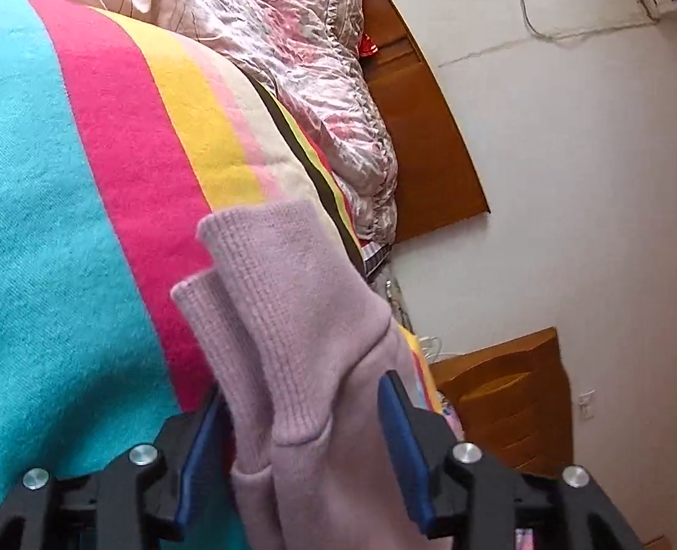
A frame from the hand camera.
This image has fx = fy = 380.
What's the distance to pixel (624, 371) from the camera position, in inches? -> 62.2 in
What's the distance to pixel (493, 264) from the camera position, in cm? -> 161.9 cm
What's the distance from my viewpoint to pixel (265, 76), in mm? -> 478 mm
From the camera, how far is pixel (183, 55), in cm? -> 16.0 cm
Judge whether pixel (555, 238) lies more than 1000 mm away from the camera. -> yes
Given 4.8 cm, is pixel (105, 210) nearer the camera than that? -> no
